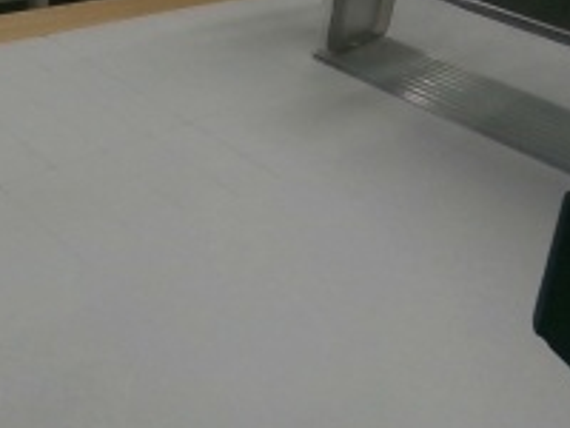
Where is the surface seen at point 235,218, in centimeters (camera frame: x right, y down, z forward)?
(-2.4, 0.2, 29.4)

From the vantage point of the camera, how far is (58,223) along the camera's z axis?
0.868ft

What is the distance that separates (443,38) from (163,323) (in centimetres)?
30.9

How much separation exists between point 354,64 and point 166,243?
26.1 cm

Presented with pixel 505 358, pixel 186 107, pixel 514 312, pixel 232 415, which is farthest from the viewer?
pixel 186 107

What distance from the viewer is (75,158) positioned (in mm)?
311

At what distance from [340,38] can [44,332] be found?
339mm

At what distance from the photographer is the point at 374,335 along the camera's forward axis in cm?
24.7

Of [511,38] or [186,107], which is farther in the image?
[511,38]

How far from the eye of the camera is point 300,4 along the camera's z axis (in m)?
0.596

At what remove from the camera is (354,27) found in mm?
473

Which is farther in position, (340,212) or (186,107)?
(186,107)

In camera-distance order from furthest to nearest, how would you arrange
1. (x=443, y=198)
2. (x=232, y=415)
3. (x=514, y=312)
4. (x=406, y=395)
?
(x=443, y=198) > (x=514, y=312) > (x=406, y=395) > (x=232, y=415)

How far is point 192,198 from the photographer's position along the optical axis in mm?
301

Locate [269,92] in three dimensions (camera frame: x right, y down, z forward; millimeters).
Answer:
(-12, -80, 419)

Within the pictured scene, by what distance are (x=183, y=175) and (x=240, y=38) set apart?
0.214m

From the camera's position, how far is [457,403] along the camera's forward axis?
8.93 inches

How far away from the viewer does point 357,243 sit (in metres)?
0.296

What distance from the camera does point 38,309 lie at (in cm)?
22.1

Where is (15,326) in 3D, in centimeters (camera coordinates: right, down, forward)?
(-9.8, 4.1, 21.2)

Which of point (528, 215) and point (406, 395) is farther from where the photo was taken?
point (528, 215)

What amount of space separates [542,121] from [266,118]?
7.63 inches

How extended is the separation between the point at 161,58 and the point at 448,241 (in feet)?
0.789
